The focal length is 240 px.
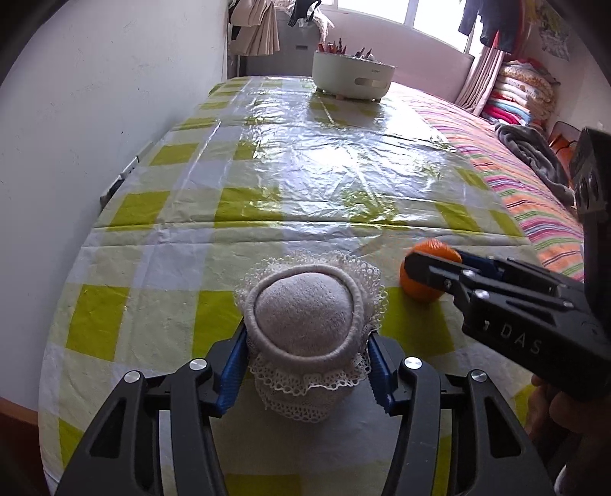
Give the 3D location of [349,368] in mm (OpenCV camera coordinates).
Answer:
(19, 47, 92)

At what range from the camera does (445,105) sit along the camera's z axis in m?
0.77

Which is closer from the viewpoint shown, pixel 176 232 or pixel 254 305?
pixel 254 305

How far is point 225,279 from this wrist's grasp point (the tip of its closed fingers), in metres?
0.06

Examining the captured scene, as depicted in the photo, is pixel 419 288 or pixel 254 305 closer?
pixel 254 305

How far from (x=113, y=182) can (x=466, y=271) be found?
0.62 m

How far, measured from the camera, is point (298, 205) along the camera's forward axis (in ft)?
0.67

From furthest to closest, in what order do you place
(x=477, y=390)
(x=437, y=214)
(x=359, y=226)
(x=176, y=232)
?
(x=437, y=214) → (x=359, y=226) → (x=176, y=232) → (x=477, y=390)

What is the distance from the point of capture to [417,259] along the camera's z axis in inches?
5.32

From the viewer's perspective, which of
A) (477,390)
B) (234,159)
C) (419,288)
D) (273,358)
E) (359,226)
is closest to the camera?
(477,390)

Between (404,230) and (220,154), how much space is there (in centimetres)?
22.2

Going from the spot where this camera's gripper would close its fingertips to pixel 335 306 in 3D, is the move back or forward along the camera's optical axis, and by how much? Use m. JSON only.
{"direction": "back", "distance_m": 0.033}

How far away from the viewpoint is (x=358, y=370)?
0.09 meters

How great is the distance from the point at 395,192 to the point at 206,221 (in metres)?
0.19

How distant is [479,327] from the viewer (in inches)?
3.08

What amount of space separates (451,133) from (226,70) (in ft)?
4.05

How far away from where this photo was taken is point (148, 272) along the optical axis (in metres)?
0.14

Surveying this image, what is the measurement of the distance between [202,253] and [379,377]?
140 mm

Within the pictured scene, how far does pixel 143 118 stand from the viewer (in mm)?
430

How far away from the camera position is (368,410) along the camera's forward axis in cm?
10.7

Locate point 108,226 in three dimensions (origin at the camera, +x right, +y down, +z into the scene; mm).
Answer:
(-188, -31, 164)

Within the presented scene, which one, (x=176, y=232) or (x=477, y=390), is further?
(x=176, y=232)

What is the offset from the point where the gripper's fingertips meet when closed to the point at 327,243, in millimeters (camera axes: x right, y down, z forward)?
(17, -47, 48)

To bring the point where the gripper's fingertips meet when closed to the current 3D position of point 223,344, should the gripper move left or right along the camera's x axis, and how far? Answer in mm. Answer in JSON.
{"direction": "left", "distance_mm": 34}

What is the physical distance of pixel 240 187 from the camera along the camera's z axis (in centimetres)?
21.1

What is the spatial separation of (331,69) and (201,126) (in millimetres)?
341

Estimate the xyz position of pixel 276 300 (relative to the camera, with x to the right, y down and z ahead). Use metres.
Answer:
(-0.012, 0.017, 0.096)
